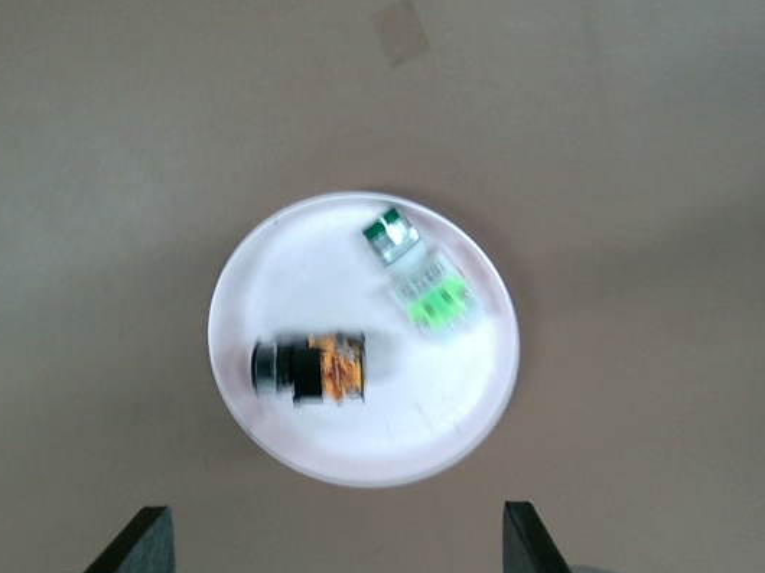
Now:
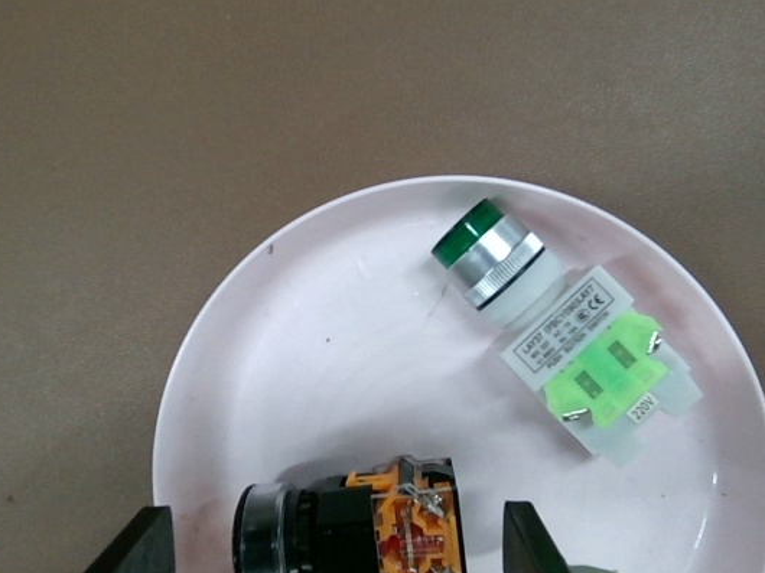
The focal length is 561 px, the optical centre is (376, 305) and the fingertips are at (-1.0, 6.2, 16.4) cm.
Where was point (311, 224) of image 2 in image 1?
[298, 210]
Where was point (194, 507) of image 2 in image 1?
[228, 349]
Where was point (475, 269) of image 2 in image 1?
[383, 246]
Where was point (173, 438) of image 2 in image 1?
[218, 314]
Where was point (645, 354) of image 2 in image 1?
[459, 299]
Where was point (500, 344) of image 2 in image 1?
[392, 284]
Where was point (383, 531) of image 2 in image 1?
[325, 370]
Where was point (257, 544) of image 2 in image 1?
[263, 369]
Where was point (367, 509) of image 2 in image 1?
[318, 359]
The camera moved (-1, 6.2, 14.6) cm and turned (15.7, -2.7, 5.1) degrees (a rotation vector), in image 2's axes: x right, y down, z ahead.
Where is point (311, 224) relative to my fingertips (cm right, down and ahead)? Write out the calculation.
In image 1: (298, 210)
Lens distortion: small
Without the rotation = (298, 210) rotated by (-15.7, 2.7, -5.1) degrees = (324, 371)
Disparity in y = 371 - 224 = 147 px
Pixels from centre = 371 - 305 = 66 px
Depth = (focal length × move down - pixels from centre × move ahead) / disparity = (561 × 6.2 - 66 × 14.6) / 147 = (3478.2 - 963.6) / 147 = 2514.6 / 147 = 17.1 cm
Right of the camera = (x - centre x) × depth / focal length = (311 - 376) × 17.1 / 561 = -2.0 cm
Down from the camera = (y - centre y) × depth / focal length = (224 - 305) × 17.1 / 561 = -2.5 cm
From the fingertips = (right, down, depth) - fingertips = (-2.0, -2.5, 17.1) - (-1.0, 6.2, 16.4) = (-1.0, -8.7, 0.7) cm
Between the fingers? no
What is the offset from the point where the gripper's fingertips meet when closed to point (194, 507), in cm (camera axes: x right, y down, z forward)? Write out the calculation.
In image 1: (228, 349)
Lens distortion: small
Without the rotation = (228, 349) rotated by (-15.7, 2.7, -5.1) degrees = (259, 523)
Disparity in x = 259 - 194 = 65 px
Pixels from centre = 259 - 376 = -117 px
Depth = (focal length × move right - pixels from centre × move ahead) / disparity = (561 × (-1) - (-117) × 14.6) / 65 = (-561 - (-1708.2)) / 65 = 1147.2 / 65 = 17.6 cm
Right of the camera = (x - centre x) × depth / focal length = (194 - 376) × 17.6 / 561 = -5.7 cm
Down from the camera = (y - centre y) × depth / focal length = (507 - 305) × 17.6 / 561 = 6.3 cm
From the fingertips = (right, down, depth) - fingertips = (-5.7, 6.3, 17.6) - (-1.0, 6.2, 16.4) = (-4.7, 0.1, 1.2) cm
Between the fingers? maybe
